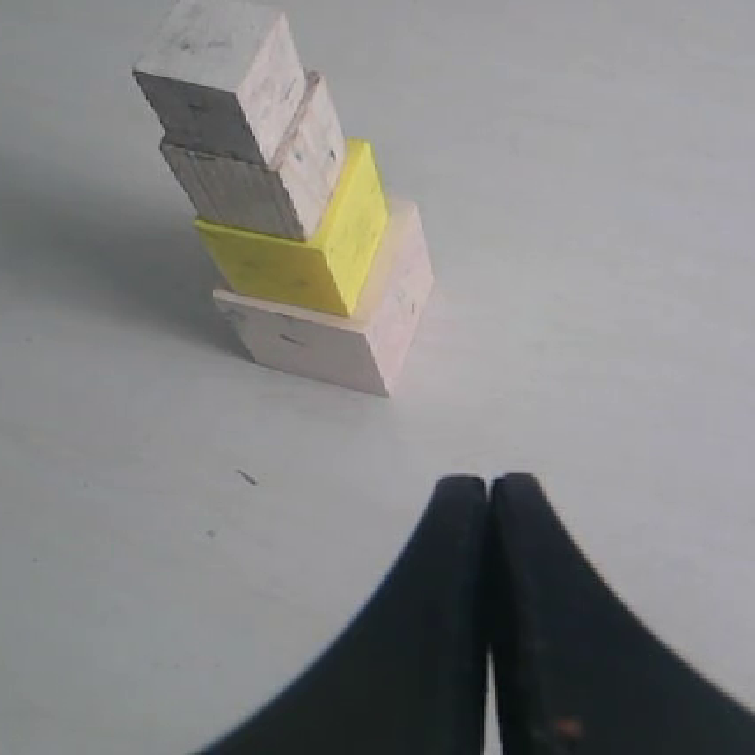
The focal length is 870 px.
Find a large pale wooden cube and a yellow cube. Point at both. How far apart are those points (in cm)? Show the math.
Large pale wooden cube: pixel (358, 351), depth ~ 42.7 cm
Yellow cube: pixel (317, 271), depth ~ 37.4 cm
Offset in the image plane ~ 3.9 cm
Depth offset = 42.7 - 37.4 = 5.3 cm
Total distance = sqrt(offset in the image plane**2 + depth offset**2) = sqrt(3.9**2 + 5.3**2) = 6.6 cm
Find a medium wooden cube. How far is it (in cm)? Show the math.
Position in the image: (278, 201)
Opposite edges: (196, 206), (344, 139)
Size in pixels = sqrt((344 - 196)**2 + (206 - 139)**2) = 162 px
True size ~ 6.6 cm
Distance = focal length * true size / size in pixels = 870 * 6.6 / 162 = 35.4 cm
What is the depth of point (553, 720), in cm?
6.5
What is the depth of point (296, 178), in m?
0.332
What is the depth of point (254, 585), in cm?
43.2
